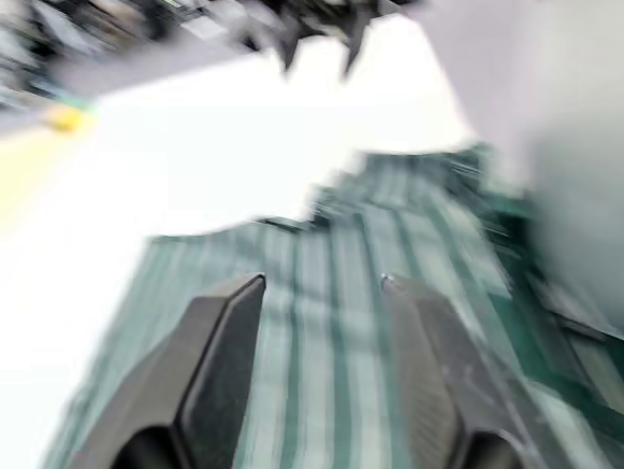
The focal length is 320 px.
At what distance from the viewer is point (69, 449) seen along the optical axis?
242 mm

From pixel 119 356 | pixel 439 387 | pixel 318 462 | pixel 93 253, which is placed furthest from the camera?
pixel 93 253

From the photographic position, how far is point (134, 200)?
0.464 m

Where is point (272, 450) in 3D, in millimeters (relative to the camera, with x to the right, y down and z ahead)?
(-27, 144, 211)

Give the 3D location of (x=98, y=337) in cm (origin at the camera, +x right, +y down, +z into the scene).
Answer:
(-20.6, 9.9, 31.0)

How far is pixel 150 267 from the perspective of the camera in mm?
359

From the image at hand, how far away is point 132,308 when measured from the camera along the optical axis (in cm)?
32.5

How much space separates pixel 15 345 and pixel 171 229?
0.191m

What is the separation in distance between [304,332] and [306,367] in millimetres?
28

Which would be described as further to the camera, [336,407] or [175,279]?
[175,279]

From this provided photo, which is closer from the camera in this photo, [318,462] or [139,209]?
[318,462]

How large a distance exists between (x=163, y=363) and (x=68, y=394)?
30.3 centimetres

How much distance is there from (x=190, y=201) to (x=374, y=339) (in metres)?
0.303

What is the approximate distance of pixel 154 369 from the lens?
2.33 inches

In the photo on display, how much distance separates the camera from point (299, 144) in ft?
1.499

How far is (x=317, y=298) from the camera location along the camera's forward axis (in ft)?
0.929

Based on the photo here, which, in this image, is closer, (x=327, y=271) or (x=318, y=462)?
(x=318, y=462)

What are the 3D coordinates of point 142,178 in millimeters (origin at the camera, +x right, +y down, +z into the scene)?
(-259, -85, 502)

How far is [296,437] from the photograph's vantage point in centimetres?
21.3

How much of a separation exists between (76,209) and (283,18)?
1.307ft

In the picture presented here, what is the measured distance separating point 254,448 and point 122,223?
1.126ft

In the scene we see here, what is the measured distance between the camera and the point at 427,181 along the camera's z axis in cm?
34.6

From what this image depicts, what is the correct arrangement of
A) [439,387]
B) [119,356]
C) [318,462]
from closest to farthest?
[439,387] < [318,462] < [119,356]
